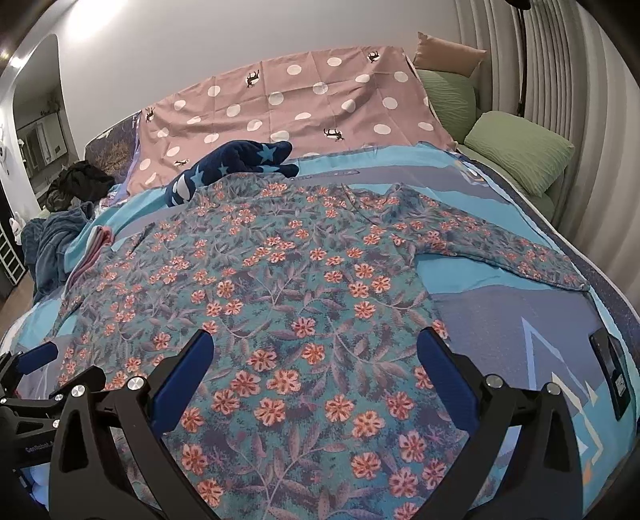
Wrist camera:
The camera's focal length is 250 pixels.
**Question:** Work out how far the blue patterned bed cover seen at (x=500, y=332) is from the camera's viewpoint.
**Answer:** 17.0 cm, roughly.

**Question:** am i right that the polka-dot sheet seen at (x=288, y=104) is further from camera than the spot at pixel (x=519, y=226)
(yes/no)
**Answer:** Yes.

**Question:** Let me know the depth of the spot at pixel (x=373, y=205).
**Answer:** Close to 33.3 cm.

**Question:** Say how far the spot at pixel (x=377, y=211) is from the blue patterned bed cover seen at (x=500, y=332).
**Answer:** Best guess: 21.4 cm.

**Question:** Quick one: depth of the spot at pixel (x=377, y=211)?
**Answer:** Estimated at 31.7 cm.

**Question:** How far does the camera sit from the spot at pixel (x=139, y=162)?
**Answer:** Close to 93.3 cm.

